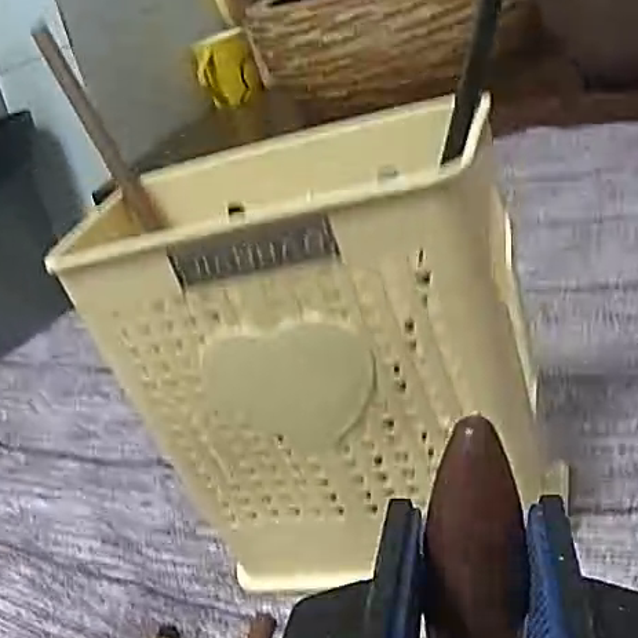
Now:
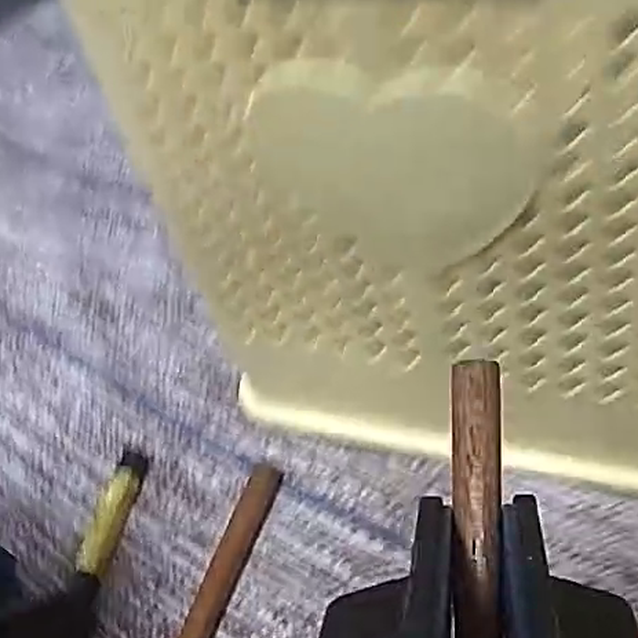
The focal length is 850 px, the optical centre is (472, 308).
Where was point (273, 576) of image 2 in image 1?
out of view
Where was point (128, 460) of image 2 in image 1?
[164, 634]
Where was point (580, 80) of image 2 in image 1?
[373, 301]
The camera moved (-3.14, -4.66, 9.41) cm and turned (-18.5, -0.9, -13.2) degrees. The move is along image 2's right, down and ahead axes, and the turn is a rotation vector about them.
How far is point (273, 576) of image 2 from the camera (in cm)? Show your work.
In image 1: out of view, so can't triangulate
Depth by eye ≈ 20.4 cm
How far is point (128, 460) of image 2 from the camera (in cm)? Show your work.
In image 1: (164, 634)
Lens distortion: too large to triangulate
Depth by eye ≈ 22.6 cm
